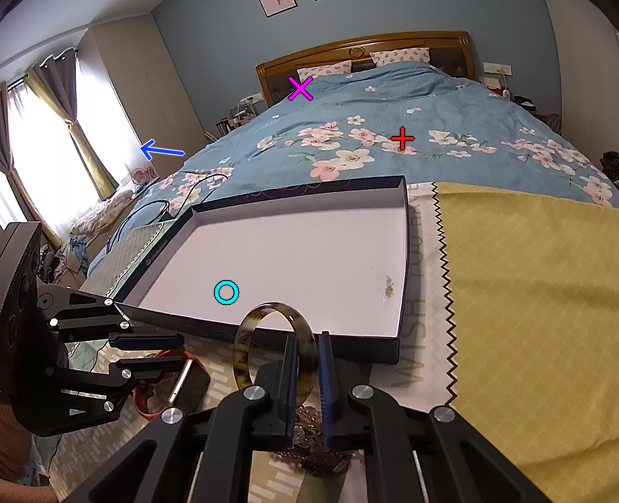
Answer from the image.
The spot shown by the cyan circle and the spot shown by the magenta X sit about 1958 mm from each other.
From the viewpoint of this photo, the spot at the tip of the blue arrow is 1981 mm away.
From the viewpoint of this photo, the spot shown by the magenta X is 1727 mm away.
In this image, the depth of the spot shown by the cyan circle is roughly 239 mm.
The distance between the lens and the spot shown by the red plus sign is 668 mm.
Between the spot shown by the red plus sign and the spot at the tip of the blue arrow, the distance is 2331 mm.
